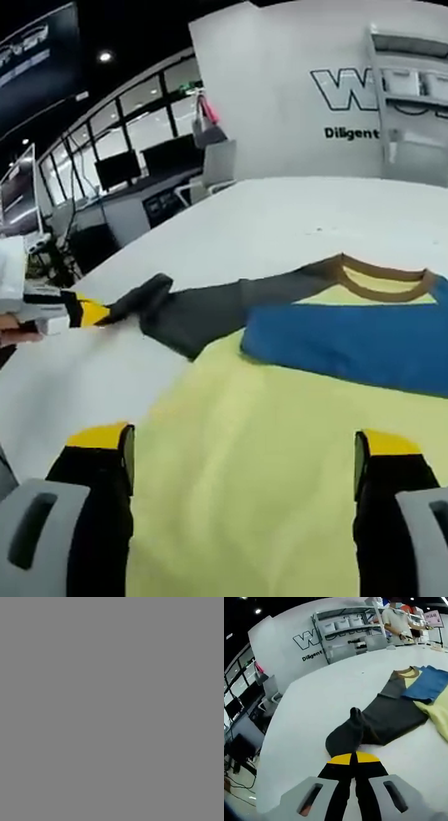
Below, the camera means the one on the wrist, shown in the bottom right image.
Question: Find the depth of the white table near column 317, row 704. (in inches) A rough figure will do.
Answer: 13 in

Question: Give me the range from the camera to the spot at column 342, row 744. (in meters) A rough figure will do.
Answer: 0.16 m

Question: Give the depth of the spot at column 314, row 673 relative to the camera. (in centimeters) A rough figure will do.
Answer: 81 cm

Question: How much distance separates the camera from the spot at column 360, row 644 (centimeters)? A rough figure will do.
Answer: 208 cm

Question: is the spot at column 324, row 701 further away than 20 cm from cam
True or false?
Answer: true

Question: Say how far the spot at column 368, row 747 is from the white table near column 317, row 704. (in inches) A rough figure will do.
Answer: 9 in

